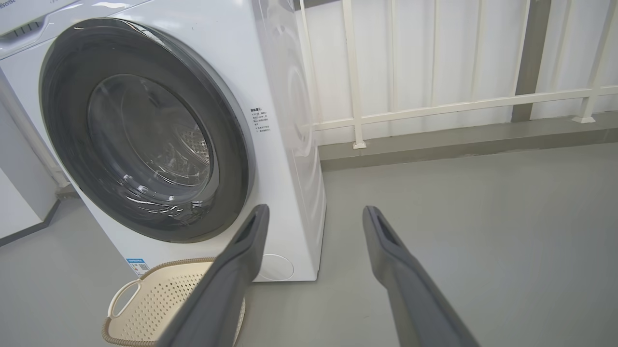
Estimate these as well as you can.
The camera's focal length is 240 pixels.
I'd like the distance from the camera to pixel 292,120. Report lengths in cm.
52
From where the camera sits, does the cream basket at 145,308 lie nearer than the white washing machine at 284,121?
nope
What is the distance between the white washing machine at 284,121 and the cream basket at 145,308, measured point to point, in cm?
57
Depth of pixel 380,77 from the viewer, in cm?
106
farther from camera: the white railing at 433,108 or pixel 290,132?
white railing at 433,108
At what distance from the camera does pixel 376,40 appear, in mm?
1005
